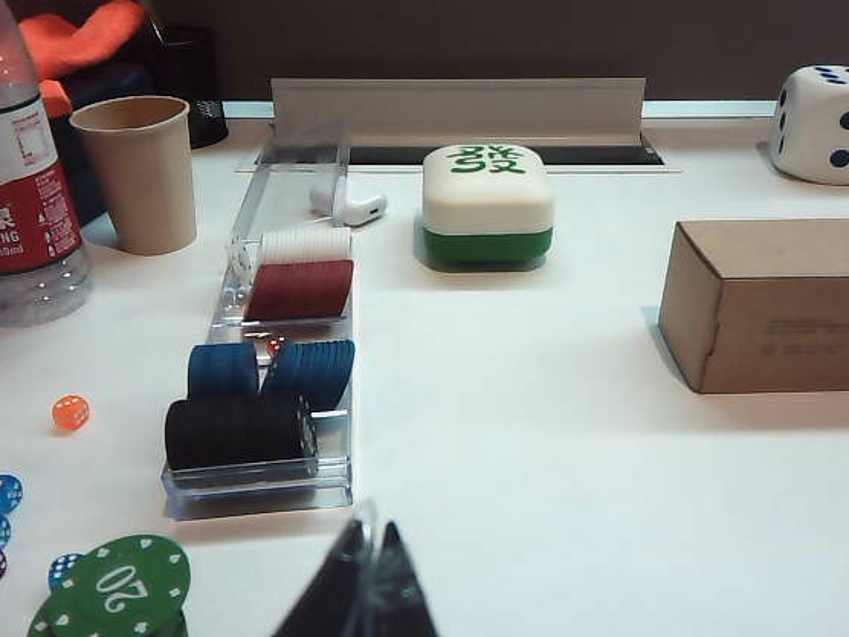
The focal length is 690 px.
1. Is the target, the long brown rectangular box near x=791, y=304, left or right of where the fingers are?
Pretty sure it's right.
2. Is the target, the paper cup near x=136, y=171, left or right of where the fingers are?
Pretty sure it's left.
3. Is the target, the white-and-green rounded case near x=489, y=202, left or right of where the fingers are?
Pretty sure it's right.
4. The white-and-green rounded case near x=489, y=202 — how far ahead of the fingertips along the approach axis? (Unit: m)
Approx. 0.336 m.
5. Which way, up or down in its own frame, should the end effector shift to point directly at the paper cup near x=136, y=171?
In the gripper frame, pointing straight at the paper cup near x=136, y=171 requires the gripper to move down.
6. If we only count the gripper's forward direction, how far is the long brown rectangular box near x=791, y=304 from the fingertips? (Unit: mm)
Around 217 mm to go.
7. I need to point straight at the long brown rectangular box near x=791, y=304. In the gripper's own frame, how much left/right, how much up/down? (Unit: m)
The sideways and vertical offset from the gripper's axis to the long brown rectangular box near x=791, y=304 is 0.174 m to the right and 0.093 m down.
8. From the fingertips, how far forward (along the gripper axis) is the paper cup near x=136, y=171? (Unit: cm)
Something like 35.7 cm.
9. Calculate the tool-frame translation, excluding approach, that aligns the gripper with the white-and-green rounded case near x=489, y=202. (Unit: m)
It's 0.039 m to the right and 0.092 m down in the gripper's frame.
